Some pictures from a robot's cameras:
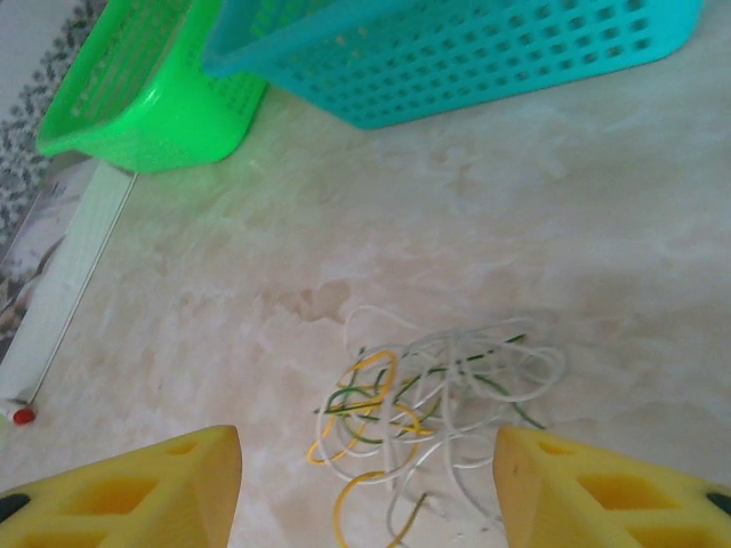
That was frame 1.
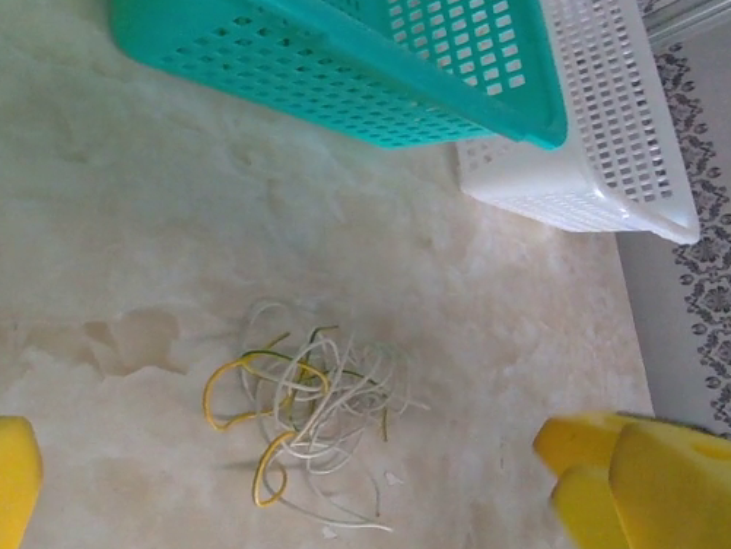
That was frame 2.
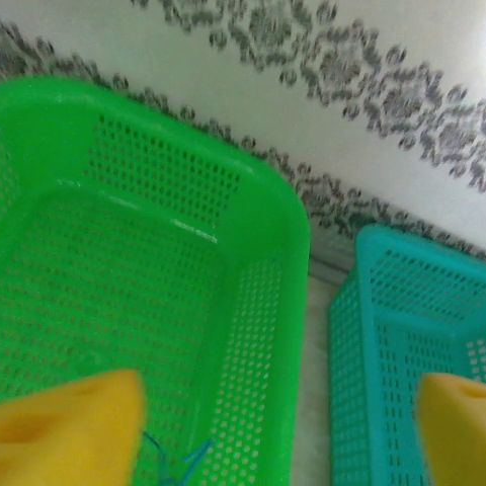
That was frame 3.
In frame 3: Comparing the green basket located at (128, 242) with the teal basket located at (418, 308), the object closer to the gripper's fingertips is the green basket.
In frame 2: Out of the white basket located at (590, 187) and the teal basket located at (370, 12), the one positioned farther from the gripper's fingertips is the teal basket.
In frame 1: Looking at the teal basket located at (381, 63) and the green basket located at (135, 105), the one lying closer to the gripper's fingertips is the teal basket.
